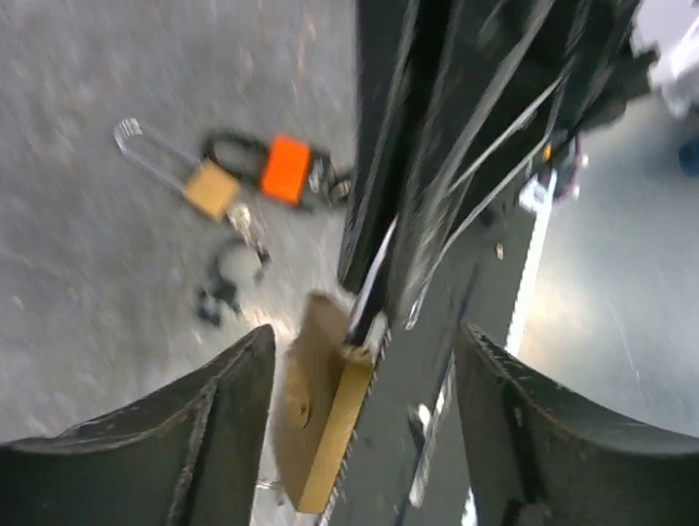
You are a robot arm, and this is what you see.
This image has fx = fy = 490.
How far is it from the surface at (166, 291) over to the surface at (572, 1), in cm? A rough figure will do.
27 cm
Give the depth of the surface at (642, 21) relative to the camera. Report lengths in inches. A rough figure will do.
13 in
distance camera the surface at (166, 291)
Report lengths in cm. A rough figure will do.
31 cm
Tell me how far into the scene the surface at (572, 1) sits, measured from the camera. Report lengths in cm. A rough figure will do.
11 cm
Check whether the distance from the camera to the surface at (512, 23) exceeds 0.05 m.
Yes
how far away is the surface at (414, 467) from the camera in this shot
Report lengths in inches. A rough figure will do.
14 in
